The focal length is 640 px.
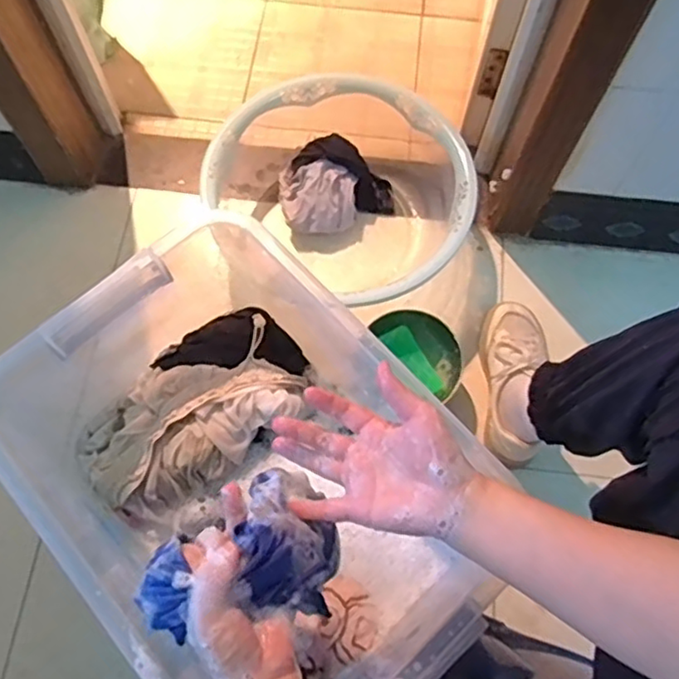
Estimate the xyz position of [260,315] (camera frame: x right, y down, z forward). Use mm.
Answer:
(-99, -30, 801)

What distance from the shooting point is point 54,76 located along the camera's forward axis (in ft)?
2.934

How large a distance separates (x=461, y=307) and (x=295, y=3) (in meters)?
0.689

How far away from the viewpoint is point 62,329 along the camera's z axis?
655mm

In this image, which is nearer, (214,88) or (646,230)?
(646,230)

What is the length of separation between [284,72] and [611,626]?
40.84 inches

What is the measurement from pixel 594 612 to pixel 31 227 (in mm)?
961

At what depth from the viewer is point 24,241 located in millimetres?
1012

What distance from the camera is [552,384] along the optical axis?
28.08 inches

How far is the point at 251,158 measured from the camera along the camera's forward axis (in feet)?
3.581

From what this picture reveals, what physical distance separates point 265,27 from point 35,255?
594mm

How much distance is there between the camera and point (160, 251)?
67.7 cm

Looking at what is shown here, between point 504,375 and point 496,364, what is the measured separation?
2.2cm

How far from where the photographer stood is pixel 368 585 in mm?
718

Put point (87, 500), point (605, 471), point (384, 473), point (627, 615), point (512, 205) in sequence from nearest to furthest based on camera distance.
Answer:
point (627, 615) < point (384, 473) < point (87, 500) < point (605, 471) < point (512, 205)

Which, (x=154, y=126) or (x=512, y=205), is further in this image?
(x=154, y=126)

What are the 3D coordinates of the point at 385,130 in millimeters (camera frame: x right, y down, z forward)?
(79, -356, 1094)

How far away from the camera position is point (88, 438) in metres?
0.774

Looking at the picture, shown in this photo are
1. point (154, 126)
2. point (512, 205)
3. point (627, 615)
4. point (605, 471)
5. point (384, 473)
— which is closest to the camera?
point (627, 615)

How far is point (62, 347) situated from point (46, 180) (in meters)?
0.465

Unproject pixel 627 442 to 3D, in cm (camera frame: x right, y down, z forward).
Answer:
(27.3, 9.8, 60.7)

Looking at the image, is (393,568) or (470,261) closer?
(393,568)

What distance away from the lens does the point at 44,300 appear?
986mm
